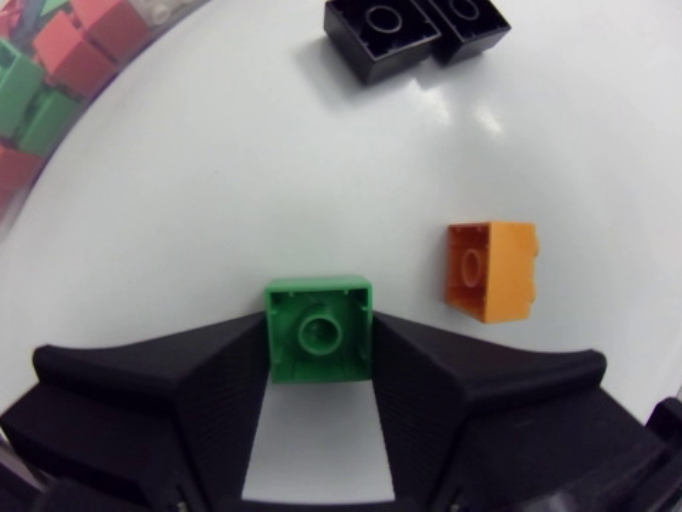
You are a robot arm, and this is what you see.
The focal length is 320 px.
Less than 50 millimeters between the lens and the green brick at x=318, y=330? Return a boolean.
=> False
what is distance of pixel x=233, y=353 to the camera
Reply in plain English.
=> About 69 millimeters.
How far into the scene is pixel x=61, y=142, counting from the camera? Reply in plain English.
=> 100 millimeters, roughly.
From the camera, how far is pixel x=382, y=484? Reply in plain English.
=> Its depth is about 127 millimeters.
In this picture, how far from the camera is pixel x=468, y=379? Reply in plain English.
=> The camera is 47 millimeters from pixel x=468, y=379.
